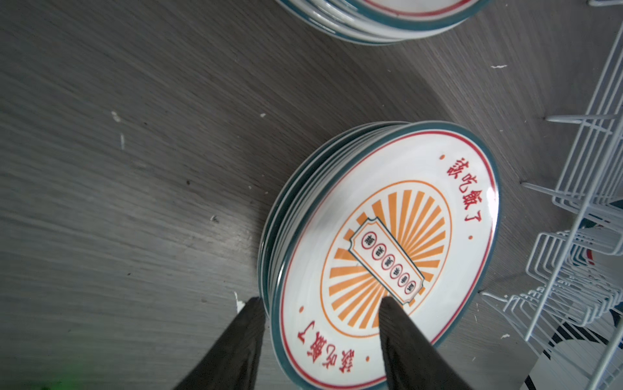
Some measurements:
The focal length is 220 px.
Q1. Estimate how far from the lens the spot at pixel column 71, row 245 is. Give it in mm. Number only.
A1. 107

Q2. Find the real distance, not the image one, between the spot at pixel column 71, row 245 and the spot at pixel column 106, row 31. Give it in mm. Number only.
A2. 95

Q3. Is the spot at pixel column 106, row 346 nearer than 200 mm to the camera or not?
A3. yes

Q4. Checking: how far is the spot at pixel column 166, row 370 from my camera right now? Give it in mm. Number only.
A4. 145

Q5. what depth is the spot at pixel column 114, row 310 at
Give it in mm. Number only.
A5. 122

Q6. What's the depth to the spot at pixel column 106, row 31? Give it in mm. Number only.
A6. 93

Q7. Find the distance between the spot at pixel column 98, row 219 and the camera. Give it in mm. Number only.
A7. 109

